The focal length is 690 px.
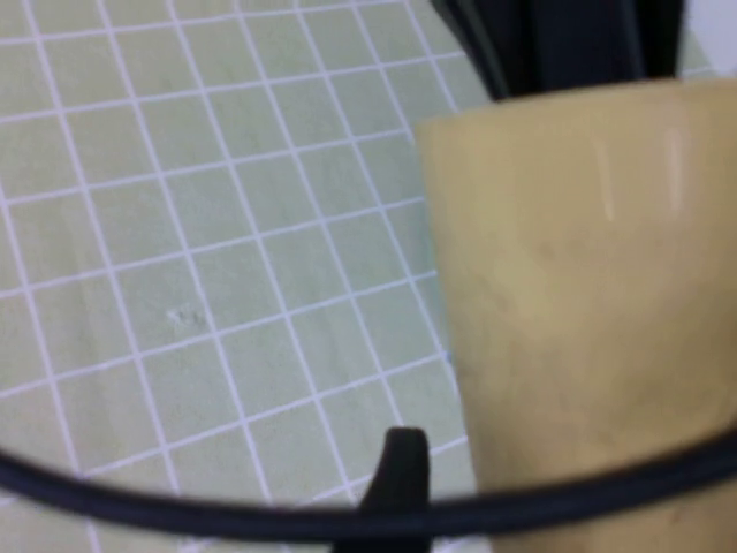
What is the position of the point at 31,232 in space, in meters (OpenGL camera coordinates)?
(-0.170, 0.028, -0.364)

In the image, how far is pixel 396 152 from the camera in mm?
453

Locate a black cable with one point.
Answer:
[232,512]

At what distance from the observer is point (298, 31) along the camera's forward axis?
18.22 inches

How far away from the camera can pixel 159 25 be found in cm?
43.2

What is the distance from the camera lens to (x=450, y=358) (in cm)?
41.1

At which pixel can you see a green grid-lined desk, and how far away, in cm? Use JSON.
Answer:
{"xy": [209, 252], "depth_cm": 38.8}

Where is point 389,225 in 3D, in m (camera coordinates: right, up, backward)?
(0.018, 0.038, -0.431)

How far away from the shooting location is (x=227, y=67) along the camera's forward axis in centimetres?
43.6

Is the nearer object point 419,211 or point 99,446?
point 99,446

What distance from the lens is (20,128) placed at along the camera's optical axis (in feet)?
1.253

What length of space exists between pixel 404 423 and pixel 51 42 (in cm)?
29.9

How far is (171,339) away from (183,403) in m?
0.035

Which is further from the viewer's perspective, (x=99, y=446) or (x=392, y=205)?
(x=392, y=205)

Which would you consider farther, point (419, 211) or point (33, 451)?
point (419, 211)

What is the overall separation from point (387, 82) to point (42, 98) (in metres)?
0.214

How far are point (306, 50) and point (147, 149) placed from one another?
0.130m

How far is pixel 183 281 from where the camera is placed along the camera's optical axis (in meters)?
0.378

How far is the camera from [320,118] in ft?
1.455
